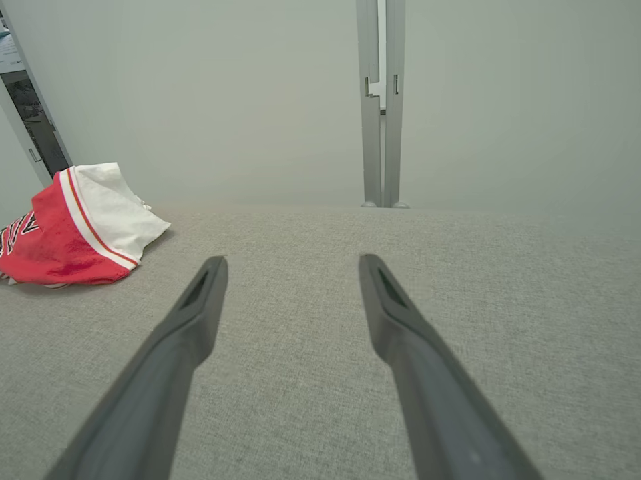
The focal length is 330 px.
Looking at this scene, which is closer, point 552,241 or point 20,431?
point 20,431

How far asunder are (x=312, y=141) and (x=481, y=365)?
0.607 meters

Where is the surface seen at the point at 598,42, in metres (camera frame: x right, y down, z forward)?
(0.420, -0.300, 0.525)

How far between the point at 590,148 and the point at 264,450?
2.290 feet

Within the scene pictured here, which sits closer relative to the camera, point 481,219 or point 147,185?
point 481,219

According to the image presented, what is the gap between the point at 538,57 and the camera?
0.556 meters

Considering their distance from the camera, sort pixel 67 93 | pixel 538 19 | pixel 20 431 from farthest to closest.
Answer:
pixel 67 93 > pixel 538 19 > pixel 20 431

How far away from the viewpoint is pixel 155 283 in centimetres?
33.2

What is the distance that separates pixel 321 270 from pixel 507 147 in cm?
50.0

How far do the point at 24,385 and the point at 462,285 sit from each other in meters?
0.375

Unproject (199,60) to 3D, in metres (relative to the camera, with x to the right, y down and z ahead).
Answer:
(-0.272, -0.408, 0.712)

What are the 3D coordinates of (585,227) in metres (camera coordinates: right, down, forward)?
(0.272, -0.013, 0.366)

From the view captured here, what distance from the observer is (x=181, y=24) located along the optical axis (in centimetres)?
68.3

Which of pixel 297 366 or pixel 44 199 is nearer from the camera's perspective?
pixel 297 366

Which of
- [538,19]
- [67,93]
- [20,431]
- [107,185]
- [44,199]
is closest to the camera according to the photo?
[20,431]

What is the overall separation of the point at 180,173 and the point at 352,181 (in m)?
0.490

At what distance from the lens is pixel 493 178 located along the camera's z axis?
671mm

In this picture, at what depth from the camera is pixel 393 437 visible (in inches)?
7.46

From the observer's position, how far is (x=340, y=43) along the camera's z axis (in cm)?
62.4

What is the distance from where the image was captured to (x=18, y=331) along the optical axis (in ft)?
0.959

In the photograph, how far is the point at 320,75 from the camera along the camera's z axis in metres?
0.662

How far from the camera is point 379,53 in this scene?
24.39 inches

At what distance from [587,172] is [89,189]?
786mm
